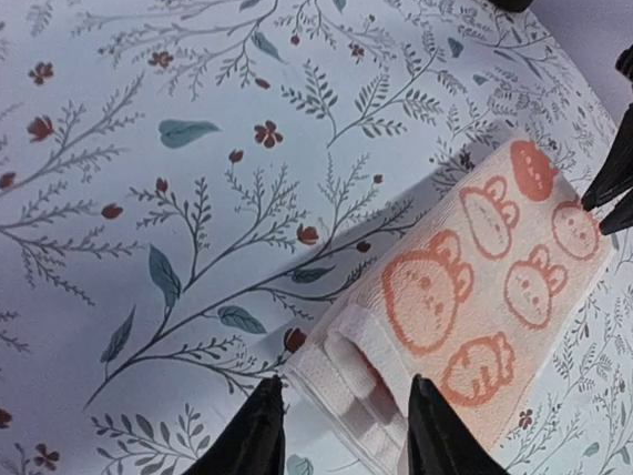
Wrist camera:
### How far is it from the fingertips to the floral sheet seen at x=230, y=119?
16 cm.

### Does reaching the peach towel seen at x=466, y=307 mean moving the hand left or right?
Right.

### How far forward of the tool tip is the peach towel, along the tool axis?
8 cm.

